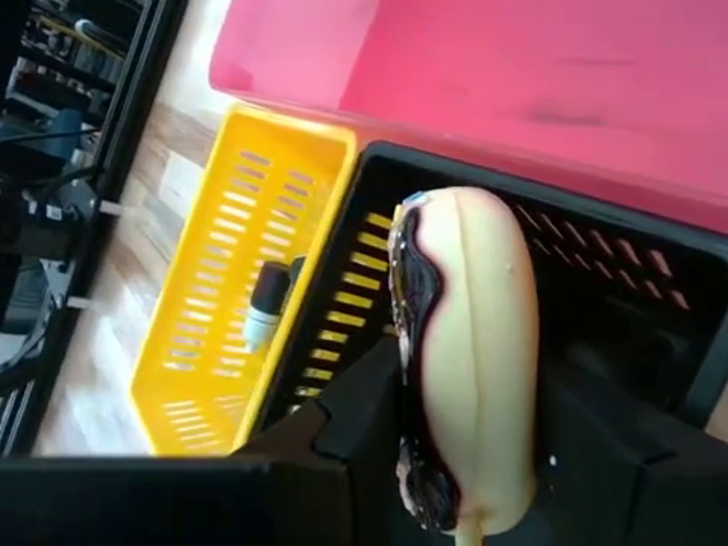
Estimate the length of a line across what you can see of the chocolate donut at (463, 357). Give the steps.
True span ≈ 2.5 cm
Edge pixels: (400, 368), (537, 363)
Span in pixels = √((537 - 400)² + (368 - 363)²) = 137 px
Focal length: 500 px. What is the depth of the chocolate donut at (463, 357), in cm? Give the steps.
Depth = focal length × true span / span in pixels = 500 × 2.5 / 137 = 9.1 cm
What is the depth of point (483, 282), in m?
0.09
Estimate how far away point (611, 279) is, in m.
0.13
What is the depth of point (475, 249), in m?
0.09
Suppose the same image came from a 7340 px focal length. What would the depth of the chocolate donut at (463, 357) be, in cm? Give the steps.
Depth = focal length × true span / span in pixels = 7340 × 2.5 / 137 = 133.9 cm
